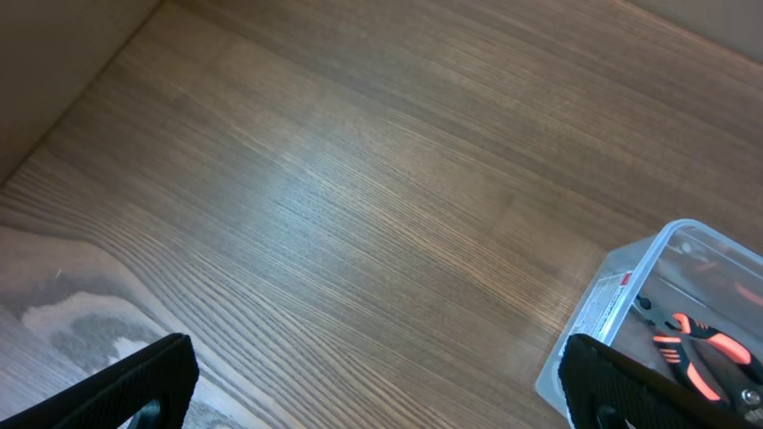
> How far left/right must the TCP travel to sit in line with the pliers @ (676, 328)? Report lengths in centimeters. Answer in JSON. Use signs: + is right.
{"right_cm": 28.0}
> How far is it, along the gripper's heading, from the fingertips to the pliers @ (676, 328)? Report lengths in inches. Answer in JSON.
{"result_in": 8.2}
